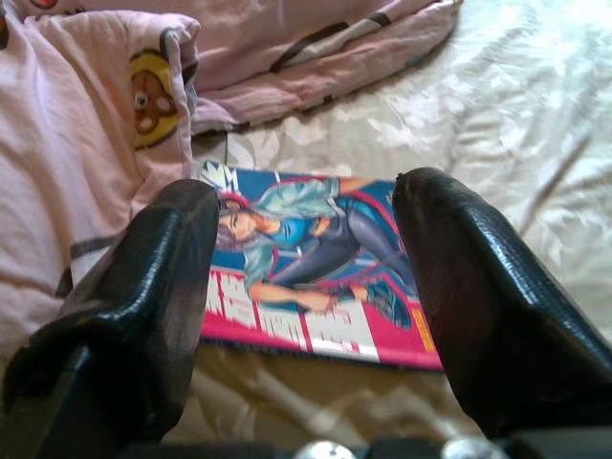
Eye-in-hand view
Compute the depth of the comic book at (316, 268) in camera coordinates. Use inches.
About 11.3 in from the camera.
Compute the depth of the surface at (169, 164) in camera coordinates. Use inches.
About 12.0 in from the camera.
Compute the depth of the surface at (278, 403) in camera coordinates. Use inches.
About 10.2 in from the camera.
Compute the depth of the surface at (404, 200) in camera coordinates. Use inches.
About 3.8 in from the camera.
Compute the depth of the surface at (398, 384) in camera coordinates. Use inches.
About 10.1 in from the camera.
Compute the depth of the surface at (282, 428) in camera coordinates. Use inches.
About 10.3 in from the camera.
